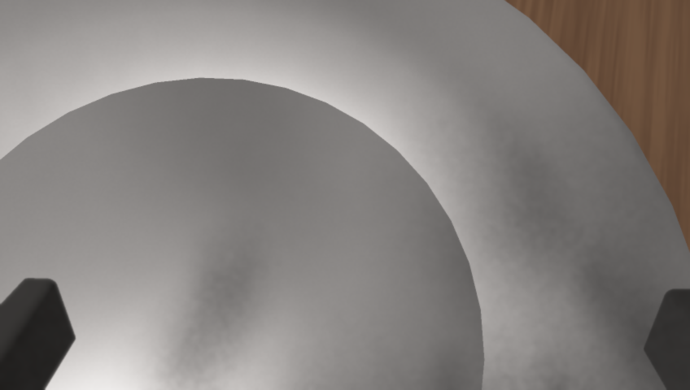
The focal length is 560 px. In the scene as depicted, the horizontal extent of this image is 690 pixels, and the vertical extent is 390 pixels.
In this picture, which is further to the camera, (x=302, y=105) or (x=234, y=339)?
(x=302, y=105)

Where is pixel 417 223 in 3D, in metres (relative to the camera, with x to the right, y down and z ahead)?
(0.021, 0.008, 0.165)

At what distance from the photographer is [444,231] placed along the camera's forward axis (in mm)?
164

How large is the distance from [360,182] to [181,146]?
0.055 m

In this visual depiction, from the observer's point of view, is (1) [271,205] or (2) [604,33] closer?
(1) [271,205]

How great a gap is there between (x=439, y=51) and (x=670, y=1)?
97 millimetres

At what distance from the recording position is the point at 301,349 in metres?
0.150

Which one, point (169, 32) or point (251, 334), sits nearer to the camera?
point (251, 334)

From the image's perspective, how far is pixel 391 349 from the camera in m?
0.152

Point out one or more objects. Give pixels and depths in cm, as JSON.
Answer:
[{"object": "plate", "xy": [326, 197], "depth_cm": 16.5}]

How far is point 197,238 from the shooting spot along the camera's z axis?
6.23 inches

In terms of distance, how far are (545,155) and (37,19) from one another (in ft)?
0.517

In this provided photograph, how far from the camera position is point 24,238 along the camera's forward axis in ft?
0.507

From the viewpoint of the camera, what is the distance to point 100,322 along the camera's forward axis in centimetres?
14.9

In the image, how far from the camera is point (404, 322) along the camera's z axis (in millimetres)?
155

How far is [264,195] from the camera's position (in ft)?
0.537

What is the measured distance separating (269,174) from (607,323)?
4.04 inches

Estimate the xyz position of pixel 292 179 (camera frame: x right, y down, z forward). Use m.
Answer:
(-0.016, -0.004, 0.166)
